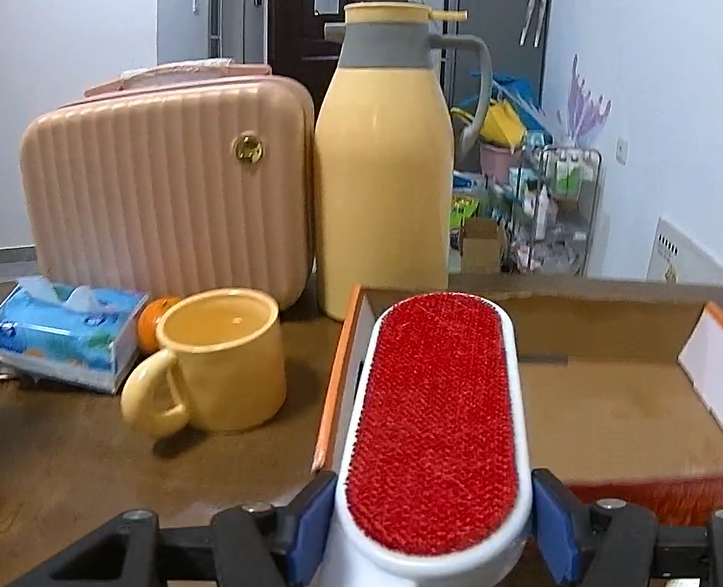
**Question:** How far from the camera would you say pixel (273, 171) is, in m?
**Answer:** approx. 0.485 meters

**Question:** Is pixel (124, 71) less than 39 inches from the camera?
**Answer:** no

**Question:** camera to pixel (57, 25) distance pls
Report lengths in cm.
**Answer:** approx. 229.6 centimeters

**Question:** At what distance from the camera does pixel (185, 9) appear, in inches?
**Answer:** approx. 105.2 inches

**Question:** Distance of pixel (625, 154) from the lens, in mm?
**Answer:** approx. 1742 millimeters

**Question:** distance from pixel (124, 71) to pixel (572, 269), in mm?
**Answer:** approx. 2347 millimeters

